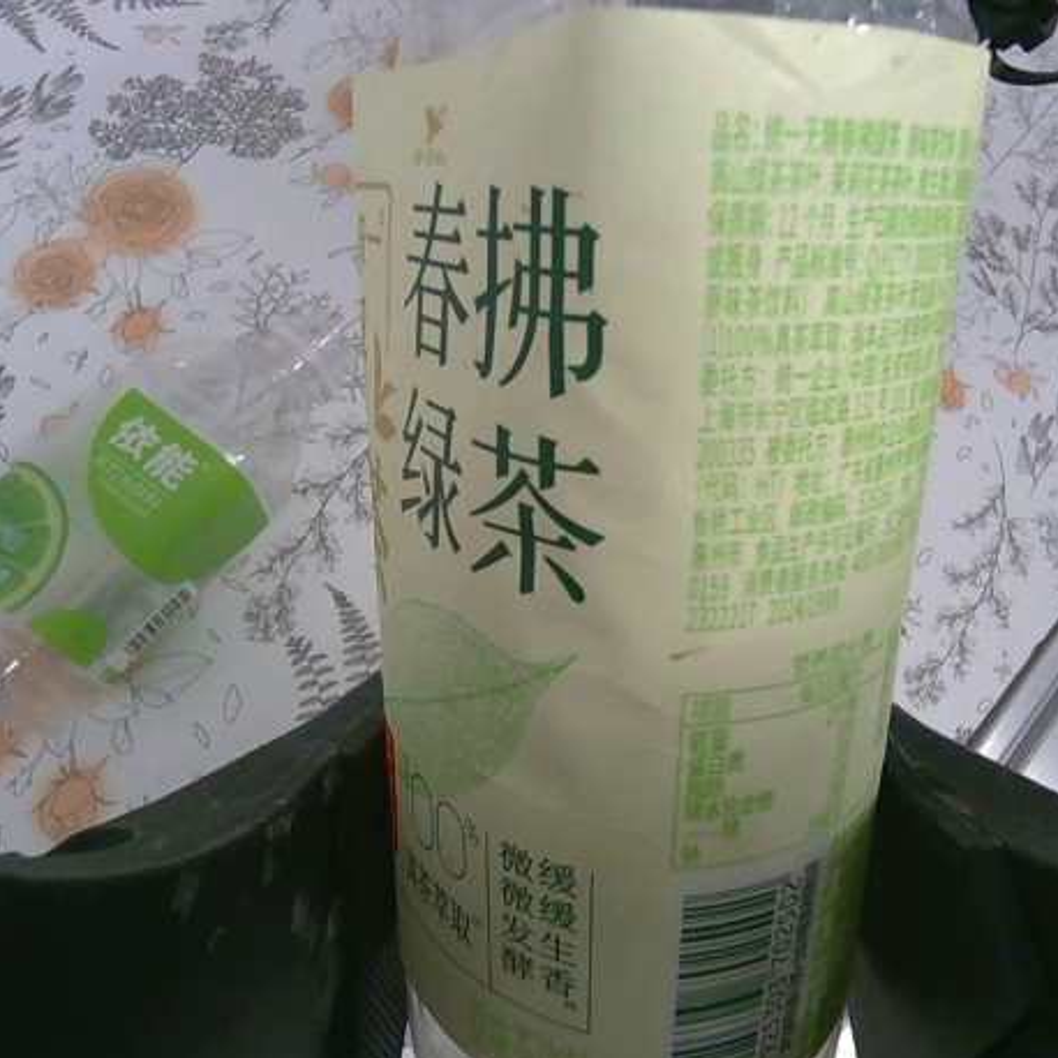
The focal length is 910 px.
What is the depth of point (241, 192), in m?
0.368
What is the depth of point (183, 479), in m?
0.269
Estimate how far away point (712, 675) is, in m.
0.072
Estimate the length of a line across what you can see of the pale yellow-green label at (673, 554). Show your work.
Actual size: about 5.0 cm
Edge pixels: (377, 554), (913, 554)
Size in pixels = 913 - 377 = 536 px
